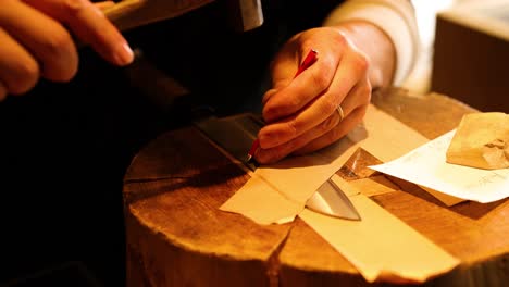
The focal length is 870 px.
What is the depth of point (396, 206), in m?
0.687
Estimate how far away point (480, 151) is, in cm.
71.1
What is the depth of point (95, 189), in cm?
101.4
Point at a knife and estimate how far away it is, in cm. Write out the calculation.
Pixel: (241, 141)
Endpoints: (205, 117), (359, 220)
Apparent size = √((359 − 205)² + (220 − 117)²) = 185 px
Actual size ≈ 17.0 cm
Distance from the camera = focal length × actual size / apparent size = 870 × 17.0 / 185 = 79.9 cm
